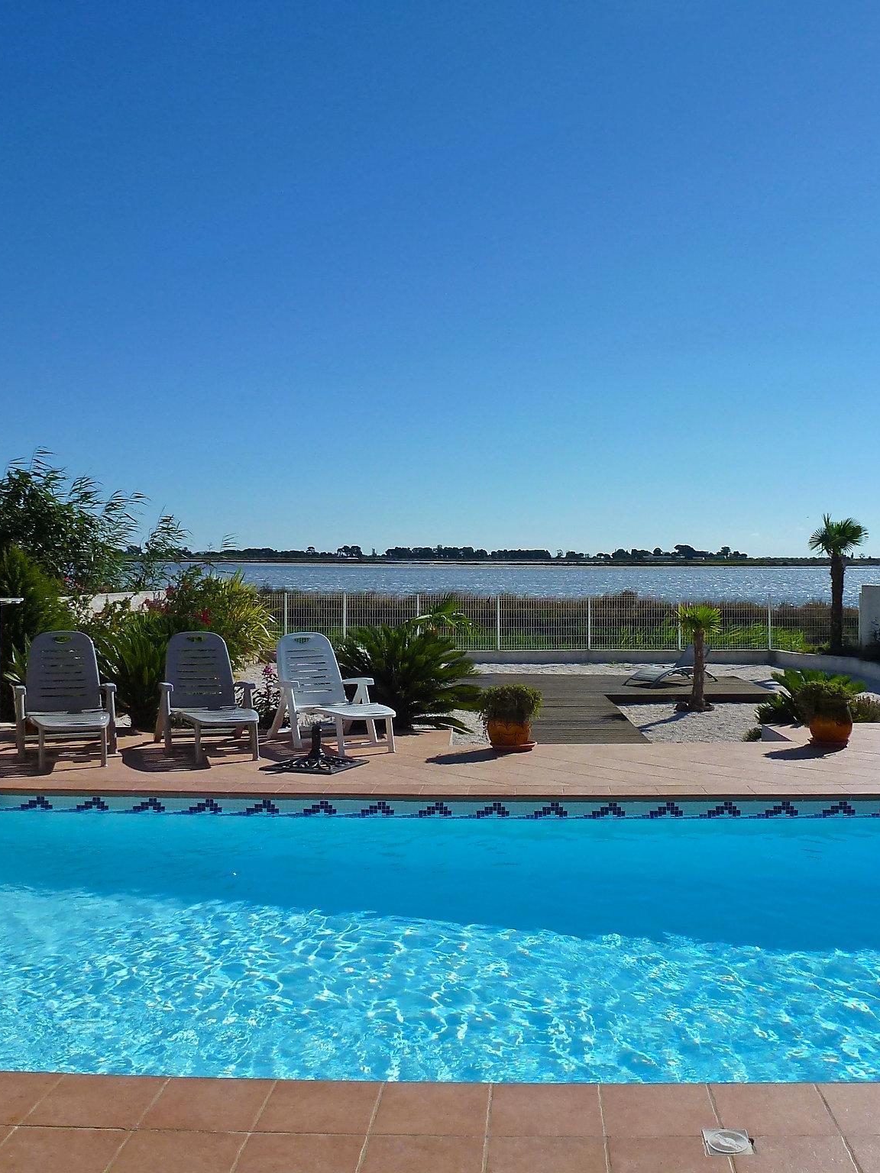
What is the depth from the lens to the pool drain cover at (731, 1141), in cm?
231.6
